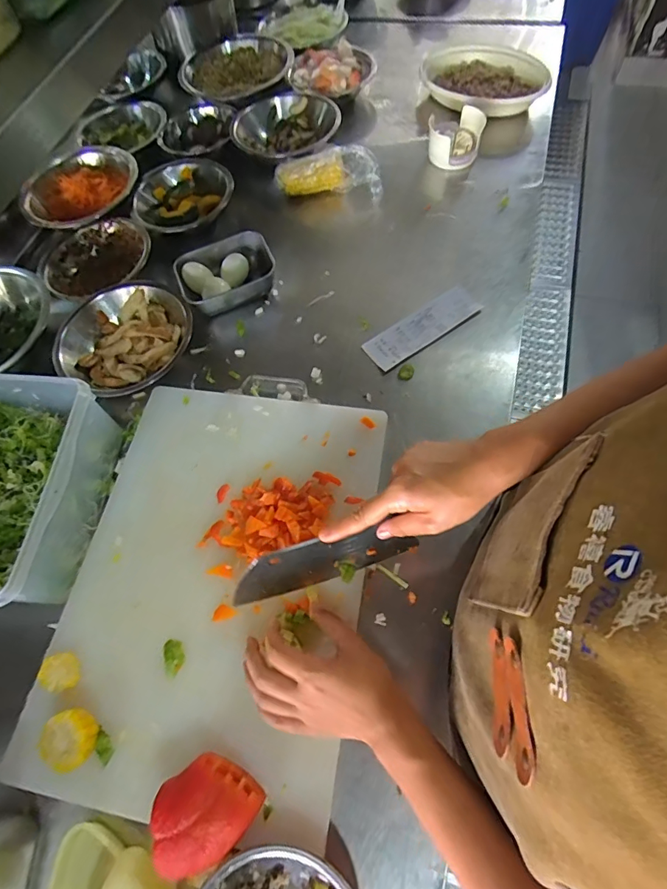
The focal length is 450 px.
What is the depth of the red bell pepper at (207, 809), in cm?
37.7
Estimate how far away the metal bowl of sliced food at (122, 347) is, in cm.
61.3
